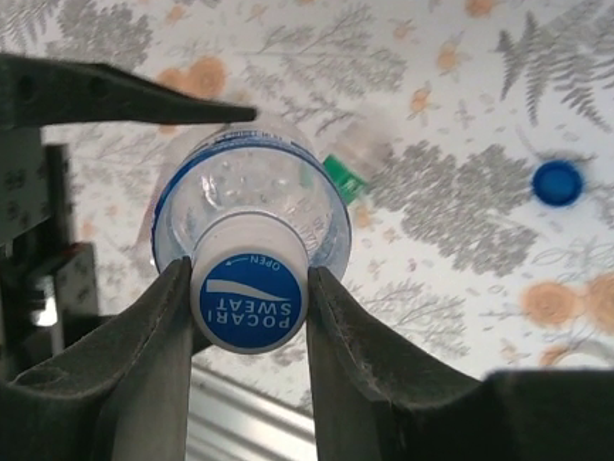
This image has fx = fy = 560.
nearer the camera, pixel (162, 348) or pixel (485, 37):
pixel (162, 348)
pixel (504, 163) or pixel (217, 444) farther away:
pixel (217, 444)
sensor-to-pixel (416, 261) distance:
42.1 cm
greater camera distance (pixel (190, 305), pixel (521, 253)):
pixel (521, 253)
Euclidean distance pixel (416, 261) to pixel (217, 444):
24.5 cm
point-to-point distance pixel (162, 348)–pixel (521, 253):
34.3 cm
